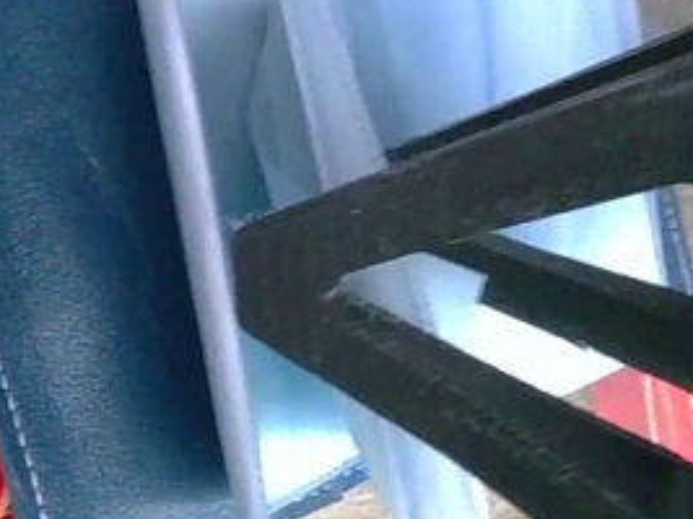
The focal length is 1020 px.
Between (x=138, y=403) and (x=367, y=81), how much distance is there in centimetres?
6.9

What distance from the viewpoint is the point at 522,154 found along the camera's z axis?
0.106m

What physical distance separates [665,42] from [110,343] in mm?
93

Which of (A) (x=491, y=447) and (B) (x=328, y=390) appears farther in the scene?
(B) (x=328, y=390)

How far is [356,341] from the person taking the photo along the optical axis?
12.7 centimetres

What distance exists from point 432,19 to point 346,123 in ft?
0.192

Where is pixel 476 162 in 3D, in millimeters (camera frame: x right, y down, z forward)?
(14, -10, 110)

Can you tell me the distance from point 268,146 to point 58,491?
0.061 meters

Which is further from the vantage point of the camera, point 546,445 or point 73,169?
point 73,169

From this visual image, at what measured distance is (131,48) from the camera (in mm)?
158

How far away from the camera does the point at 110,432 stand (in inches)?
6.01

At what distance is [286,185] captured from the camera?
156 millimetres

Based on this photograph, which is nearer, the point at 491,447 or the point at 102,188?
the point at 491,447

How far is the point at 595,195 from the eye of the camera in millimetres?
102

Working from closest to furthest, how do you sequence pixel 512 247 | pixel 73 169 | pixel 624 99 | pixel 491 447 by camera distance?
pixel 624 99
pixel 491 447
pixel 73 169
pixel 512 247

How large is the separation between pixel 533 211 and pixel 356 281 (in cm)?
3.4

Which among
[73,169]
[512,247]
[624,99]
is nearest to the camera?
[624,99]

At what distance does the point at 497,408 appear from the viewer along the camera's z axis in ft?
0.393

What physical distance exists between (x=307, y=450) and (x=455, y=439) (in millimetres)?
51

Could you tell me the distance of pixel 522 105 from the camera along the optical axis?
0.514ft

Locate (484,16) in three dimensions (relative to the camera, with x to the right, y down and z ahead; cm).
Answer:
(2.5, -4.5, 19.2)

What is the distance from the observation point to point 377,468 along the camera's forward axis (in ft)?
0.504

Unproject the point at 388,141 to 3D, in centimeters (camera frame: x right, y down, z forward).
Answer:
(0.7, -2.1, 18.3)
